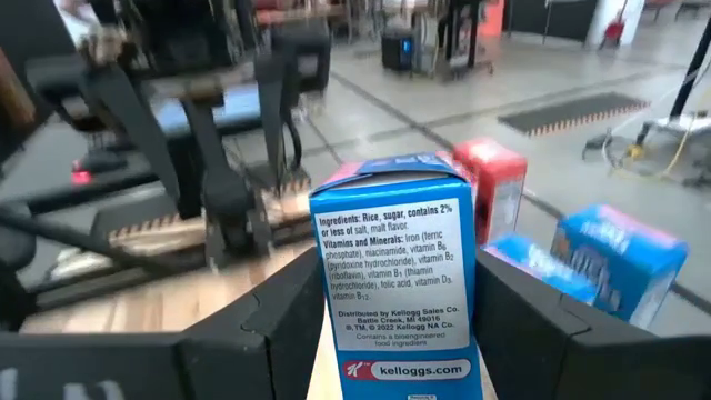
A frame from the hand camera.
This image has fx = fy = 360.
range to pixel (x=377, y=229) = 0.1 m.
estimated depth of pixel (x=503, y=33) = 5.8 m.
depth reading for pixel (x=130, y=148) = 1.0 m.
farther item, pixel (x=496, y=70) vs pixel (x=191, y=156) = Pixel (x=496, y=70).
point-to-point distance pixel (x=432, y=32)–pixel (x=503, y=33) = 1.6 m.
pixel (x=557, y=98) camera distance = 3.8 m.
pixel (x=432, y=32) distance from viewpoint = 5.0 m.
